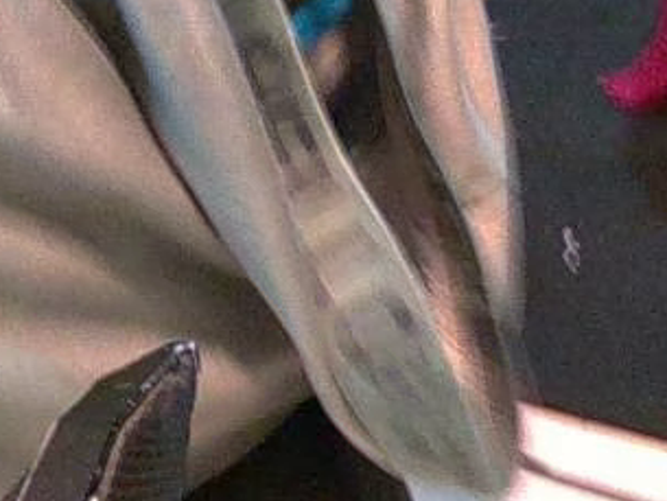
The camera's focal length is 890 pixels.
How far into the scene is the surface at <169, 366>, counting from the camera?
Around 4.1 inches.
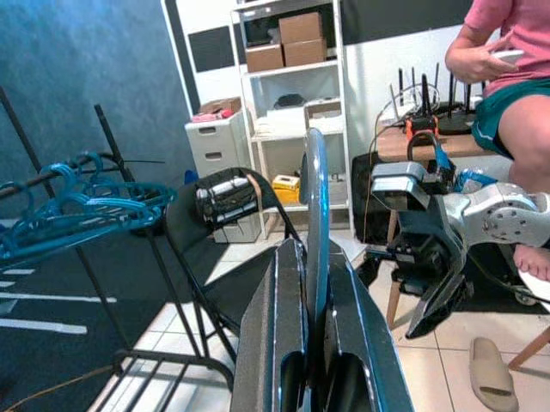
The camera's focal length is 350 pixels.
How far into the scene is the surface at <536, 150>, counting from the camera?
Around 31.2 inches.
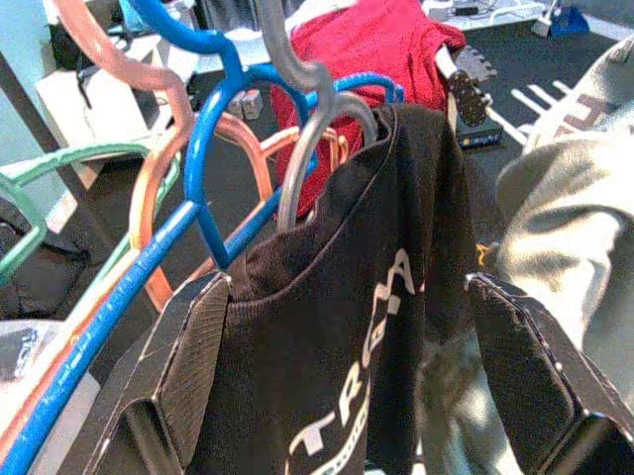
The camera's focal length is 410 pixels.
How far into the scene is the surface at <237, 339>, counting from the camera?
Around 4.3 inches.
